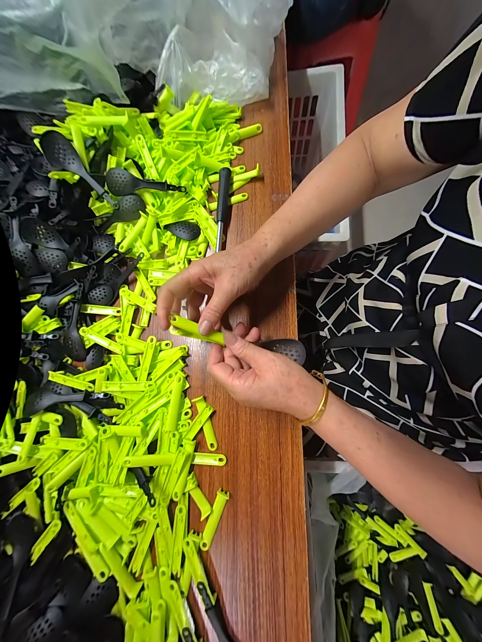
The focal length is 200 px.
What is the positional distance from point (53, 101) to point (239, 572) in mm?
787

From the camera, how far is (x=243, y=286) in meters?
0.239

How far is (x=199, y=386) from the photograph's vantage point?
0.313 metres

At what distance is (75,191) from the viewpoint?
0.361m

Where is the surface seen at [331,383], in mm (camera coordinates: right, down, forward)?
(183, 128, 412)

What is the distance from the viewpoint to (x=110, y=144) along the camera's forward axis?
0.348 meters

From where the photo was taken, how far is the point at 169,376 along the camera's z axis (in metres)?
0.316

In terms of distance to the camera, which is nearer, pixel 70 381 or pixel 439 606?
pixel 70 381

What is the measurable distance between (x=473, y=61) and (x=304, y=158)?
94.3cm

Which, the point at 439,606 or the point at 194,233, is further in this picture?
the point at 439,606

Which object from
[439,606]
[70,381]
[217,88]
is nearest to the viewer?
[70,381]

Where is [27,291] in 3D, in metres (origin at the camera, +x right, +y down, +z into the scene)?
(-0.364, -0.051, 0.347)

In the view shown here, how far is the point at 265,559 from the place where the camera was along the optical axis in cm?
26.2

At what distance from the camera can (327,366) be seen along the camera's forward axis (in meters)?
0.447

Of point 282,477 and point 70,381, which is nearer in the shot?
point 282,477

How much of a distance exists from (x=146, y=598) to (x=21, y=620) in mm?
152

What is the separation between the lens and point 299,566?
0.840ft

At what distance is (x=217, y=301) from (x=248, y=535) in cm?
30.9

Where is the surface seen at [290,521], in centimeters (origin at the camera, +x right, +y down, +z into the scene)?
(6.4, 26.2, 26.6)

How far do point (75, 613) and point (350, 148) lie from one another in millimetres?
688

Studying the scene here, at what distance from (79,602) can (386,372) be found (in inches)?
20.97

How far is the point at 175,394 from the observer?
0.994 ft

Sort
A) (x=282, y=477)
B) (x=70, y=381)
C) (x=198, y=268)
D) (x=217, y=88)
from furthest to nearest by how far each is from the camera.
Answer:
(x=217, y=88), (x=70, y=381), (x=282, y=477), (x=198, y=268)
